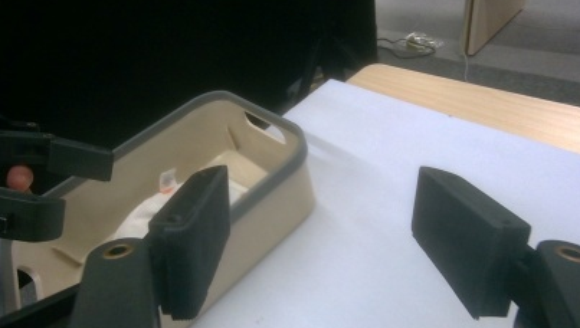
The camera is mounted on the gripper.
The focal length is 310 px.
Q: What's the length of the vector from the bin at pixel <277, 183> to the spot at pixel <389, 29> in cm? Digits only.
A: 208.5
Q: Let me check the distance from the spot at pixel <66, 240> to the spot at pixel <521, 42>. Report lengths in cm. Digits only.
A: 199.3
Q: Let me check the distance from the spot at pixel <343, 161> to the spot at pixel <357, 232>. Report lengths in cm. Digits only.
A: 9.8
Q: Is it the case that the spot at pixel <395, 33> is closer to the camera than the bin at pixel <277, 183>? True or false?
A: False
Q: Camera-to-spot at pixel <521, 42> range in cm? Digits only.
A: 155.9
